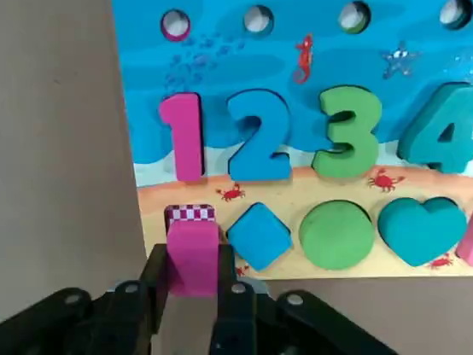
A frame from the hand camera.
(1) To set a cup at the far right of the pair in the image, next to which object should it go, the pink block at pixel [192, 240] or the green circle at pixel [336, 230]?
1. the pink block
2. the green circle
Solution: 2.
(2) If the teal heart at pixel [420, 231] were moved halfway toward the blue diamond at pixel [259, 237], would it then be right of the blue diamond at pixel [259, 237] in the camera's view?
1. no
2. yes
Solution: 2.
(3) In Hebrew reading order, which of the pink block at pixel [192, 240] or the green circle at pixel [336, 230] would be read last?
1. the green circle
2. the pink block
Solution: 2.
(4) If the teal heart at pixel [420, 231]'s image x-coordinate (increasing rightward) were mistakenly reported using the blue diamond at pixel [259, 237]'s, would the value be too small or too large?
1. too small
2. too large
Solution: 1.
